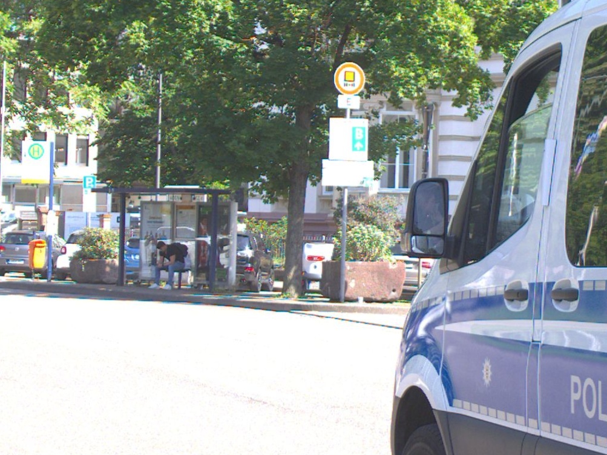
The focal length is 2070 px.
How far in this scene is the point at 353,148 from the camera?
37.9m

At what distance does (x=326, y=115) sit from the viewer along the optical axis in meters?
43.0

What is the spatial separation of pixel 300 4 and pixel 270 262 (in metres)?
17.8

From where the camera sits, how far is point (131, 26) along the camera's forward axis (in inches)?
1535

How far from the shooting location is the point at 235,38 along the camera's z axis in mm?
40549

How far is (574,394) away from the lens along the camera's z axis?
671 cm

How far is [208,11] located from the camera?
3914 centimetres

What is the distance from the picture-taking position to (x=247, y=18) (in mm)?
40835

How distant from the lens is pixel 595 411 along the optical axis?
20.6 feet

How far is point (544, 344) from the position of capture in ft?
23.0

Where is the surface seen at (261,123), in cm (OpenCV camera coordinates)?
(-87, -210, 4226)

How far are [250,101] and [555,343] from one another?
3684 cm

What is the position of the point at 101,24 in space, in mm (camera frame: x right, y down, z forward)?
(-4215, -4220, 43390)

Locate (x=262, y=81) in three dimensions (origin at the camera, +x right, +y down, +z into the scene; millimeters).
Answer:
(-801, -2838, 40666)

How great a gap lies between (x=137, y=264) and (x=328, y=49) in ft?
33.6
